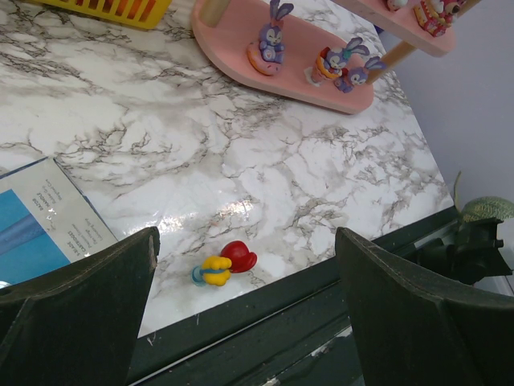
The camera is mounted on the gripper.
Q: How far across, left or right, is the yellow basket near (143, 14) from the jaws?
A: Probably 13.7 cm left.
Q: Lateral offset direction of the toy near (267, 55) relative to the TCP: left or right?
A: My answer: right.
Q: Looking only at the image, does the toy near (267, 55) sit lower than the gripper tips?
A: No.
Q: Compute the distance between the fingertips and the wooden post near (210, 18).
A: About 40.2 cm from the wooden post near (210, 18).
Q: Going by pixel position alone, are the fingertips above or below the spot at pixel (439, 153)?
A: The fingertips appear below the spot at pixel (439, 153) in the picture.
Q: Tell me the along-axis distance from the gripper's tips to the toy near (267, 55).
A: Looks like 37.0 cm.
